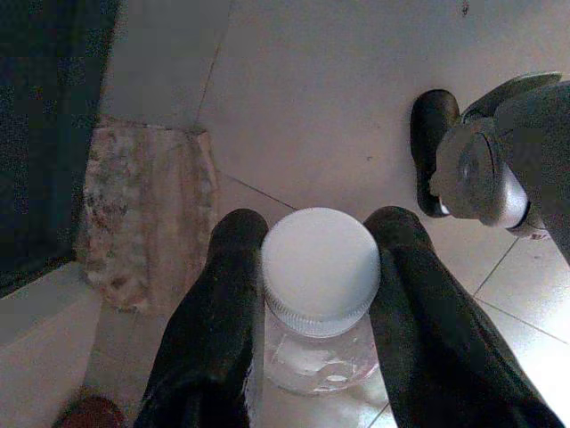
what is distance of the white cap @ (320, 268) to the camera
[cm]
The camera is separated from the white cap @ (320, 268) by 8 centimetres.

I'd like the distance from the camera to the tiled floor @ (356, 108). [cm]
The tiled floor @ (356, 108) has a depth from the camera of 59 centimetres.

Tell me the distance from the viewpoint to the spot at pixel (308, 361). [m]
The estimated depth of the spot at pixel (308, 361) from the camera is 0.10 metres.

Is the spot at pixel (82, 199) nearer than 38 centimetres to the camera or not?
no

